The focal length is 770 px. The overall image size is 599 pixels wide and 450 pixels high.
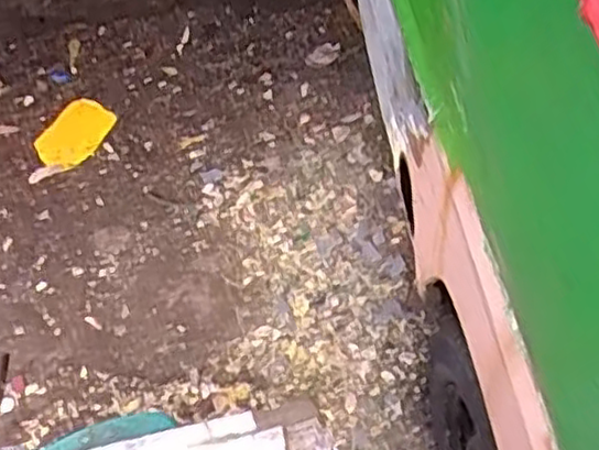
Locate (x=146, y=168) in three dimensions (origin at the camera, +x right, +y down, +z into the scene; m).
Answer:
(-0.340, -0.125, 1.703)

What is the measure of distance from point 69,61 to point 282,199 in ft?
2.26

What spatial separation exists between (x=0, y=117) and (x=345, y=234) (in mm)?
861

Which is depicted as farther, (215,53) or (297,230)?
(215,53)

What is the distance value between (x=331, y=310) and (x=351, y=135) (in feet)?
1.46

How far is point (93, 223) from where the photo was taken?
63.33 inches

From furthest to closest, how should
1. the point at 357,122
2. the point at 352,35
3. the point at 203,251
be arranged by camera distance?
1. the point at 352,35
2. the point at 357,122
3. the point at 203,251

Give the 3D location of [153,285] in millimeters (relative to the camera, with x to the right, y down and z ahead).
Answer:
(-293, 122, 1527)

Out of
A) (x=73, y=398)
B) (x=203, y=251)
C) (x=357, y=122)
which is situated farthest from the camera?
(x=357, y=122)

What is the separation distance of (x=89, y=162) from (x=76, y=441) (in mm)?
880

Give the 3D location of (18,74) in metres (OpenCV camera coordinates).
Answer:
(-0.682, -0.366, 1.848)

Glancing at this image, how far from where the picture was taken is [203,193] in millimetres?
1665

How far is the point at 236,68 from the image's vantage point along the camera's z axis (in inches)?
73.57

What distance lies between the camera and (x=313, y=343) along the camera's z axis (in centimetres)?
144.4

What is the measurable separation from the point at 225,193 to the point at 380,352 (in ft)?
1.62

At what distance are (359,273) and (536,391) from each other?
0.92 m

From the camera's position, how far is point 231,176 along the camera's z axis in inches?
66.51

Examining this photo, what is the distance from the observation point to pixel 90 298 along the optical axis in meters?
1.51

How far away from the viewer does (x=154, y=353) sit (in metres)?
1.45

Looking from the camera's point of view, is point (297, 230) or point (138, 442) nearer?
point (138, 442)

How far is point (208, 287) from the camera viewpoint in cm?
152.8

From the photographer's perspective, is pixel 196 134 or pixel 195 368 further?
pixel 196 134

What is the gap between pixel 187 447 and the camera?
3.007 ft
